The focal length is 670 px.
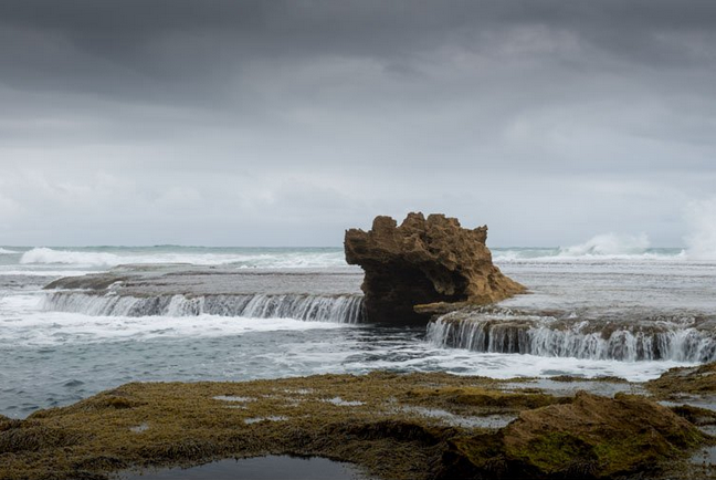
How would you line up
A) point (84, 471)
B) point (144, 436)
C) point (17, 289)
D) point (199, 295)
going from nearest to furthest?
point (84, 471) < point (144, 436) < point (199, 295) < point (17, 289)

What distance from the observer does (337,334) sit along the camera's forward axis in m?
26.6

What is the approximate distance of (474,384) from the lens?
43.0ft

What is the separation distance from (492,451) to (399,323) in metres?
23.0

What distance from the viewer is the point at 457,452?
22.7 feet

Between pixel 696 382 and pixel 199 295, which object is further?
pixel 199 295

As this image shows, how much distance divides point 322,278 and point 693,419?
4219 centimetres

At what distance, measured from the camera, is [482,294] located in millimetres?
28391

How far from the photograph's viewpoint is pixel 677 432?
7.75 meters

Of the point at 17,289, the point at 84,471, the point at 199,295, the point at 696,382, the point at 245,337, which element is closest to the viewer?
the point at 84,471

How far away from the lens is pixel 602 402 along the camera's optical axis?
8.08 m

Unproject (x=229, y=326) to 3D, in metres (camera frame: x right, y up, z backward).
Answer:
(-5.60, -3.78, -29.16)

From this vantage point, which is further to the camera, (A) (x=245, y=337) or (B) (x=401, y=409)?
(A) (x=245, y=337)

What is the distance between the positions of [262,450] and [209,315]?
25327 millimetres

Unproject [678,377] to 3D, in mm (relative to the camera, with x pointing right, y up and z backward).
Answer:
(6470, -2773, -13500)

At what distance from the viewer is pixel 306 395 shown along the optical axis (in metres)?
11.9

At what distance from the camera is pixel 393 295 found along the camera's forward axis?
2973 centimetres

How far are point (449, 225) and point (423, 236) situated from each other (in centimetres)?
139

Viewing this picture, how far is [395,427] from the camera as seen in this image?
8.73 meters

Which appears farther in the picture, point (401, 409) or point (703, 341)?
point (703, 341)

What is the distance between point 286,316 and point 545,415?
25.1m

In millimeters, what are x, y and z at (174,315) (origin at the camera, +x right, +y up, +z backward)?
(-9227, -3796, -33594)

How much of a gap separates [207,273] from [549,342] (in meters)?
39.3
